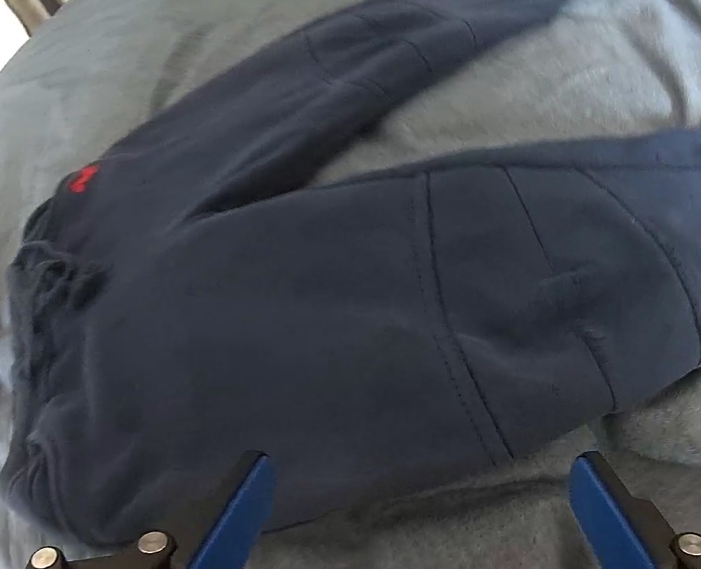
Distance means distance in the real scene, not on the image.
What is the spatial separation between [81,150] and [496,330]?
41.6cm

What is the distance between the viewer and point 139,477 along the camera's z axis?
0.529 feet

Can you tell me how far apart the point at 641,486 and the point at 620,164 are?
14.0 cm

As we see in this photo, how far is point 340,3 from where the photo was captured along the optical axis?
0.321 metres

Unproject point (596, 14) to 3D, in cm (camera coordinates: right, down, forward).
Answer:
(16.7, -20.9, 23.0)

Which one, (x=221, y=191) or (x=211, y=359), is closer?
(x=211, y=359)

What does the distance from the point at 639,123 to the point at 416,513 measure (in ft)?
0.728

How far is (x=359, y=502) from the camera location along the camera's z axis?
5.40 inches

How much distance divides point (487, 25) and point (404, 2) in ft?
0.250

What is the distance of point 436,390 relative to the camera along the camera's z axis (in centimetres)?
13.7

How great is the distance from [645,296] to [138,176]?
0.290 meters

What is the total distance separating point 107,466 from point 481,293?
184 millimetres

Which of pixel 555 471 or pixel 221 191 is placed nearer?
pixel 555 471

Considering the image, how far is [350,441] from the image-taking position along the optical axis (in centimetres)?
14.4

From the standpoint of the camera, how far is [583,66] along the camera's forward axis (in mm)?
210

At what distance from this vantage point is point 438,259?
0.525ft

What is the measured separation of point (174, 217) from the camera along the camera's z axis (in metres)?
0.221

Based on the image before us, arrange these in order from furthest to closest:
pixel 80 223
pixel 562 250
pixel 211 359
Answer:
pixel 80 223 > pixel 211 359 > pixel 562 250

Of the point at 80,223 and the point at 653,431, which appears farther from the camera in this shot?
the point at 80,223

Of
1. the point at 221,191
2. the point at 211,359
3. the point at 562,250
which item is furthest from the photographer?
the point at 221,191

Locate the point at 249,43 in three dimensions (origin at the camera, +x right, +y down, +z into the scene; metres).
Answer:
(-0.097, -0.213, 0.329)

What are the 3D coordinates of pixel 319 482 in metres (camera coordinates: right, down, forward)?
(-0.013, 0.070, 0.142)

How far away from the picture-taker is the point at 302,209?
0.606 ft
